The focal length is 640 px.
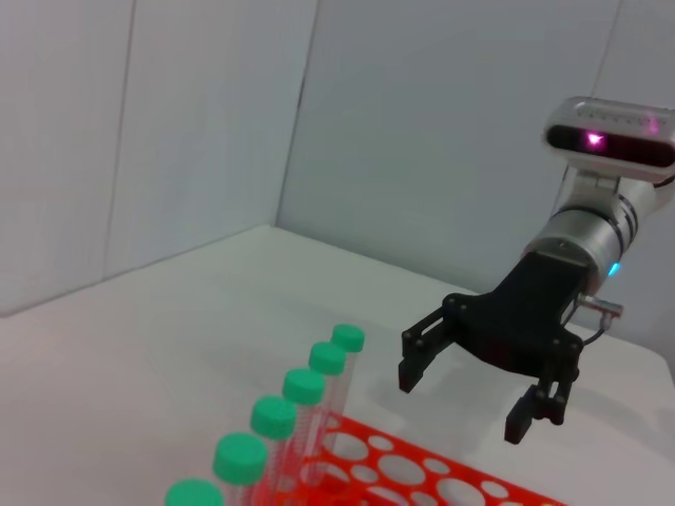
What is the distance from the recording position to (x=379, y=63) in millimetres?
900

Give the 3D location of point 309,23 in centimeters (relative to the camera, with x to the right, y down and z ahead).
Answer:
(-2.9, -32.4, 90.1)

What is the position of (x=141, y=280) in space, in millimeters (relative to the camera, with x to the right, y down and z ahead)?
(-201, 27, 688)

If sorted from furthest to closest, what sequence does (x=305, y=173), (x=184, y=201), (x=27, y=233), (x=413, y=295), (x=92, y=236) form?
1. (x=305, y=173)
2. (x=413, y=295)
3. (x=184, y=201)
4. (x=92, y=236)
5. (x=27, y=233)

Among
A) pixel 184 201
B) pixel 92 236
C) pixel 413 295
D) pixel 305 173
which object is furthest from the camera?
pixel 305 173

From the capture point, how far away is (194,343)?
1.920 feet

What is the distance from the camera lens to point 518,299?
17.10 inches

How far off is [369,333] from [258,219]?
0.335m

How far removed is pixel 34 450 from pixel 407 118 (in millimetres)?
658

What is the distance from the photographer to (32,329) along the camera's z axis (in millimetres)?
543

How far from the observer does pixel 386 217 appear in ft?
3.107

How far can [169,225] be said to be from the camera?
744 mm

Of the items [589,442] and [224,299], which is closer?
[589,442]

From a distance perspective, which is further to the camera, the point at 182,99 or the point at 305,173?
the point at 305,173

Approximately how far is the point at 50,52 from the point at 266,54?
0.352 m

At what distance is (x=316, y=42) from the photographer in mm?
924

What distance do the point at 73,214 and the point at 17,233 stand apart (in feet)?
0.204

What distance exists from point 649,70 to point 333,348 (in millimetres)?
644

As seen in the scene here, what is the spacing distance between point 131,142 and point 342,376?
14.79 inches

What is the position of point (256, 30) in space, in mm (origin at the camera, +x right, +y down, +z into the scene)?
(-89, -273, 778)

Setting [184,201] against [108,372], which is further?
[184,201]

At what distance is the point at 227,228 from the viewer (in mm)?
879

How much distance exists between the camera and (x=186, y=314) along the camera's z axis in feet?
2.085
